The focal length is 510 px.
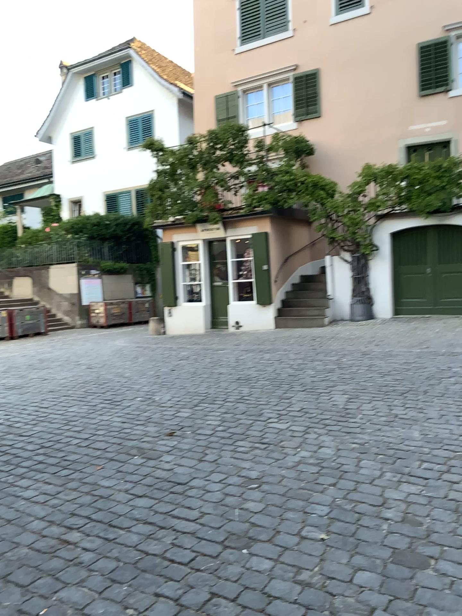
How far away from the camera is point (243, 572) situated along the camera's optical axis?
2328 millimetres

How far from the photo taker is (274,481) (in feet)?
10.7

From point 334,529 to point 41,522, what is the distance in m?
1.64

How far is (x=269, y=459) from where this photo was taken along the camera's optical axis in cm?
364

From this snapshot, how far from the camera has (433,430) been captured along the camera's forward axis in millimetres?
3988

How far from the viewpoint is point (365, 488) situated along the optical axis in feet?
10.1

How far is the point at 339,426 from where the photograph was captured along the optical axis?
14.0 ft

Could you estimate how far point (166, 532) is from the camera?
2.72 metres

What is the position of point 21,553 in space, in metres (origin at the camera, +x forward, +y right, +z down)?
(2.61, -1.06, 1.28)

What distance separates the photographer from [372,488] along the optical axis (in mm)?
3076

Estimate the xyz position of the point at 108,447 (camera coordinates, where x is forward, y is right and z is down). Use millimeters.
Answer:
(4141, -983, 1182)

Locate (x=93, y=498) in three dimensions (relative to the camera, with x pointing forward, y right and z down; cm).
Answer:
(319, -85, 122)

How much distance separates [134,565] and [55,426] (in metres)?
2.72

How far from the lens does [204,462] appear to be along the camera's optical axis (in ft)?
12.1
